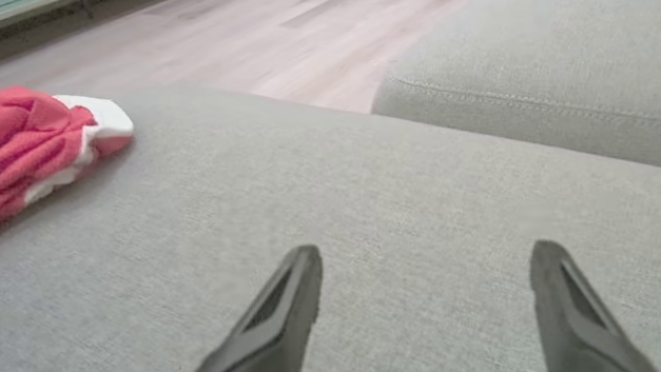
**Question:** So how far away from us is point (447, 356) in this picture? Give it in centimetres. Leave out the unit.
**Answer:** 20.1

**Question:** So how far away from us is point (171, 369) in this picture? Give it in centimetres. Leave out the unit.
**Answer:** 23.0

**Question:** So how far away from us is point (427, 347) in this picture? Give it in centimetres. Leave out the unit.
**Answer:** 20.7

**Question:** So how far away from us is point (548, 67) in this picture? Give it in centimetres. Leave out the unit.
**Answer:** 49.5

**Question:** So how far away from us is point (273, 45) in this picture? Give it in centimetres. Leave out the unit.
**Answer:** 178.2

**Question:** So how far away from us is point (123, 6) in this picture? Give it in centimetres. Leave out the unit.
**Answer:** 251.3

